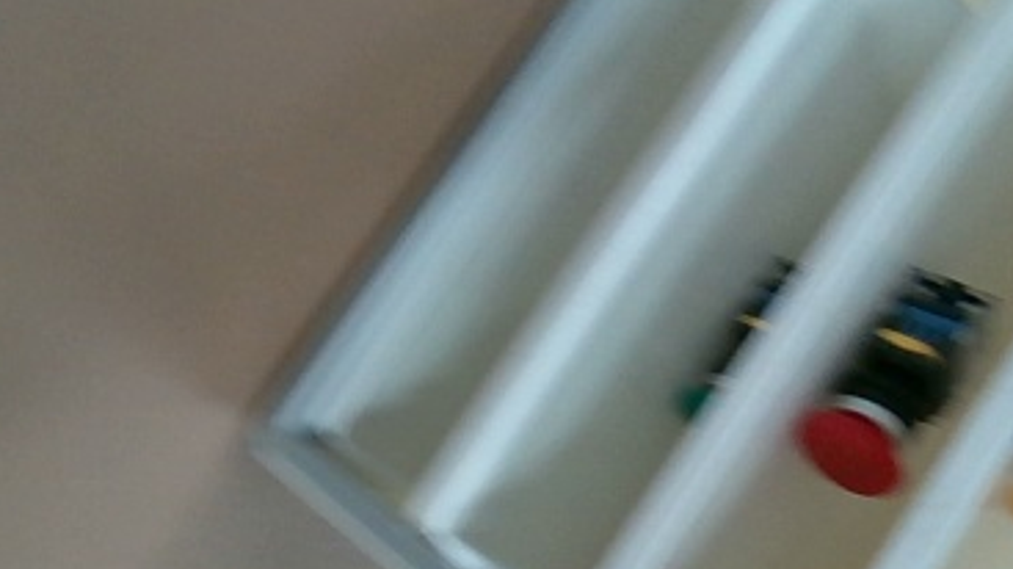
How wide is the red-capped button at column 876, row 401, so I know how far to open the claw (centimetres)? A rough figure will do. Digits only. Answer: 3
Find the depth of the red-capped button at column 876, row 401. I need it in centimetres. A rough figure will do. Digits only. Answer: 35
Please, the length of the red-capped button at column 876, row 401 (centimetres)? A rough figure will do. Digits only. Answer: 8
